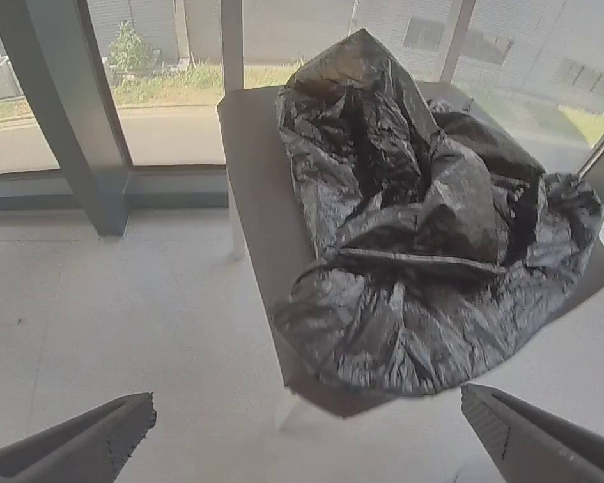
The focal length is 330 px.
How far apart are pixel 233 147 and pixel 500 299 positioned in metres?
0.27

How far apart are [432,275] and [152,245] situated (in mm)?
681

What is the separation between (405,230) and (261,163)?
0.15 meters

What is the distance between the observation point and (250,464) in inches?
20.29

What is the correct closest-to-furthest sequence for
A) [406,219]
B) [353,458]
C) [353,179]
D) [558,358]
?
1. [406,219]
2. [353,179]
3. [353,458]
4. [558,358]

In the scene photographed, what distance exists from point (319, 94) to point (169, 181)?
59.3cm

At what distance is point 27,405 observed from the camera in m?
0.49

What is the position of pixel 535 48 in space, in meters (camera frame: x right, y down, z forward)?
(0.538, -0.435, 0.589)

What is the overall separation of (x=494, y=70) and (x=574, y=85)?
0.28 m

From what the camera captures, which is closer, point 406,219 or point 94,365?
point 406,219

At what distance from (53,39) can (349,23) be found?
502 millimetres

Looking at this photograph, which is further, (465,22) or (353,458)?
(353,458)

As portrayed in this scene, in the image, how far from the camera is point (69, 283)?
651 millimetres

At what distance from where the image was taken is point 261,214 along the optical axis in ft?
0.90

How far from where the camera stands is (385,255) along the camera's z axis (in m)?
0.20

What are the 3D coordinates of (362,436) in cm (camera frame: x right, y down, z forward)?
(11.3, 36.6, 56.4)

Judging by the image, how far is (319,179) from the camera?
258mm

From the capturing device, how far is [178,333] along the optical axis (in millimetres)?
631

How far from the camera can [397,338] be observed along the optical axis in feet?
0.64

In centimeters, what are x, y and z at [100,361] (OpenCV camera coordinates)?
(-39.7, 24.1, 57.3)

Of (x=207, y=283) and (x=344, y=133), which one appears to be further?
(x=207, y=283)

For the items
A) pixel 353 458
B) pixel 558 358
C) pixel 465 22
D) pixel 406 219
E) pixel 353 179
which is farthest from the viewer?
pixel 558 358

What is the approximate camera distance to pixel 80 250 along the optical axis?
0.70 metres
